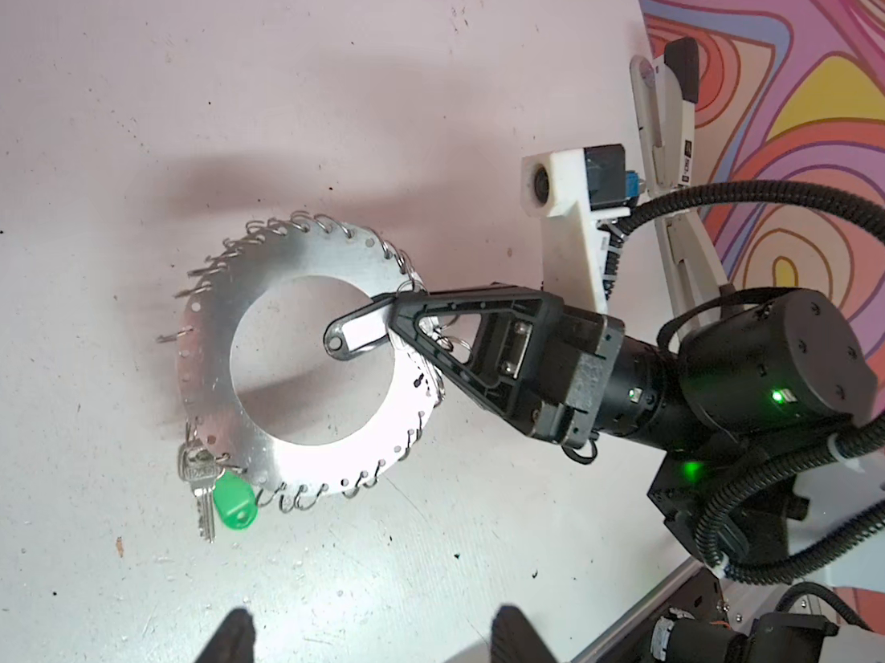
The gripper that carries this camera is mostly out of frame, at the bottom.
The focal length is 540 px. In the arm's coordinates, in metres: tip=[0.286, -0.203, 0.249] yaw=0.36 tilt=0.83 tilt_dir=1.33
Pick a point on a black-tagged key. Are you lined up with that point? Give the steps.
Black-tagged key: at (355, 338)
Spot straight below the gripper: (137, 513)
Error right in the picture: about 0.086 m
Error up in the picture: about 0.085 m
Picture right, in the arm's axes = (cos(yaw), sin(yaw)) = (cos(0.36), sin(0.36)) = (0.936, 0.352)
Picture up, in the arm's axes = (-sin(yaw), cos(yaw)) = (-0.352, 0.936)
Move = error right * picture right + error up * picture up = 0.086 * (0.936, 0.352) + 0.085 * (-0.352, 0.936) = (0.051, 0.110) m
Goal = tip + move = (0.286, -0.203) + (0.051, 0.110) = (0.337, -0.093) m
Length of the move = sqrt(0.051^2 + 0.110^2) = 0.121 m
Lined up (within 0.02 m)? 0.121 >= 0.02, so no
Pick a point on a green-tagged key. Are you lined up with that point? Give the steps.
Green-tagged key: at (230, 501)
Spot straight below the gripper: (137, 513)
Error right in the picture: about 0.032 m
Error up in the picture: about 0.009 m
Picture right, in the arm's axes = (cos(yaw), sin(yaw)) = (cos(0.36), sin(0.36)) = (0.936, 0.352)
Picture up, in the arm's axes = (-sin(yaw), cos(yaw)) = (-0.352, 0.936)
Move = error right * picture right + error up * picture up = 0.032 * (0.936, 0.352) + 0.009 * (-0.352, 0.936) = (0.027, 0.020) m
Goal = tip + move = (0.286, -0.203) + (0.027, 0.020) = (0.313, -0.183) m
Length of the move = sqrt(0.027^2 + 0.020^2) = 0.034 m
Lined up (within 0.02 m)? 0.034 >= 0.02, so no
